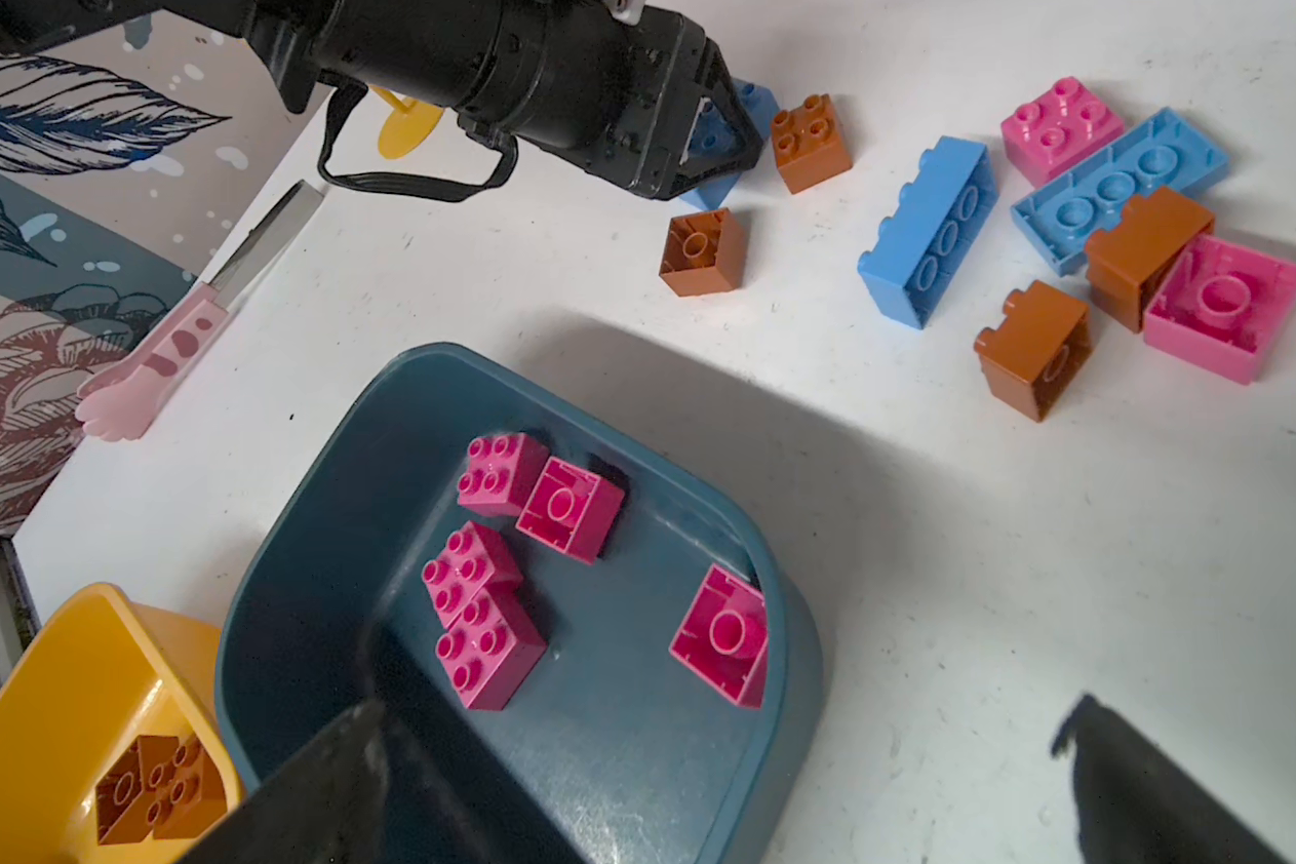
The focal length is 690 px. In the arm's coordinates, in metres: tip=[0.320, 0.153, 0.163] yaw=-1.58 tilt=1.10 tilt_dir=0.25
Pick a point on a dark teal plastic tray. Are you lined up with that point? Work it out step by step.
Dark teal plastic tray: at (579, 813)
Where the gripper would land if it went straight down: (948, 782)
Offset right in the image ≈ -0.134 m
Offset up in the image ≈ -0.005 m
Image right, in the arm's axes = (cos(yaw), sin(yaw)) = (cos(-1.58), sin(-1.58)) = (-0.009, -1.000)
Image up, in the arm's axes = (-sin(yaw), cos(yaw)) = (1.000, -0.009)
Move = offset right × image right + offset up × image up = -0.134 × (-0.009, -1.000) + (-0.005) × (1.000, -0.009) = (-0.004, 0.134) m
Goal = tip + move = (0.320, 0.153) + (-0.004, 0.134) = (0.316, 0.287) m
Length of the move = √((-0.004)² + 0.134²) = 0.134 m
Lined up (within 0.02 m)? 0.134 ≥ 0.02, so no
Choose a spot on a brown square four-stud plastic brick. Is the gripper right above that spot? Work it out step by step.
Brown square four-stud plastic brick: at (702, 266)
Where the gripper would land if it went straight down: (948, 782)
Offset right in the image ≈ -0.074 m
Offset up in the image ≈ 0.197 m
Image right, in the arm's axes = (cos(yaw), sin(yaw)) = (cos(-1.58), sin(-1.58)) = (-0.009, -1.000)
Image up, in the arm's axes = (-sin(yaw), cos(yaw)) = (1.000, -0.009)
Move = offset right × image right + offset up × image up = -0.074 × (-0.009, -1.000) + 0.197 × (1.000, -0.009) = (0.198, 0.072) m
Goal = tip + move = (0.320, 0.153) + (0.198, 0.072) = (0.518, 0.225) m
Length of the move = √(0.198² + 0.072²) = 0.211 m
Lined up (within 0.02 m)? 0.211 ≥ 0.02, so no
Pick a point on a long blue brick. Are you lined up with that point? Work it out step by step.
Long blue brick: at (948, 201)
Where the gripper would land if it went straight down: (948, 782)
Offset right in the image ≈ 0.039 m
Offset up in the image ≈ 0.173 m
Image right, in the arm's axes = (cos(yaw), sin(yaw)) = (cos(-1.58), sin(-1.58)) = (-0.009, -1.000)
Image up, in the arm's axes = (-sin(yaw), cos(yaw)) = (1.000, -0.009)
Move = offset right × image right + offset up × image up = 0.039 × (-0.009, -1.000) + 0.173 × (1.000, -0.009) = (0.173, -0.041) m
Goal = tip + move = (0.320, 0.153) + (0.173, -0.041) = (0.493, 0.112) m
Length of the move = √(0.173² + (-0.041)²) = 0.178 m
Lined up (within 0.02 m)? 0.178 ≥ 0.02, so no
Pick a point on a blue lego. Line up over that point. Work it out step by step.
Blue lego: at (1167, 155)
Where the gripper would land if it went straight down: (948, 782)
Offset right in the image ≈ 0.113 m
Offset up in the image ≈ 0.179 m
Image right, in the arm's axes = (cos(yaw), sin(yaw)) = (cos(-1.58), sin(-1.58)) = (-0.009, -1.000)
Image up, in the arm's axes = (-sin(yaw), cos(yaw)) = (1.000, -0.009)
Move = offset right × image right + offset up × image up = 0.113 × (-0.009, -1.000) + 0.179 × (1.000, -0.009) = (0.178, -0.115) m
Goal = tip + move = (0.320, 0.153) + (0.178, -0.115) = (0.498, 0.038) m
Length of the move = √(0.178² + (-0.115)²) = 0.212 m
Lined up already (within 0.02 m)? 0.212 ≥ 0.02, so no
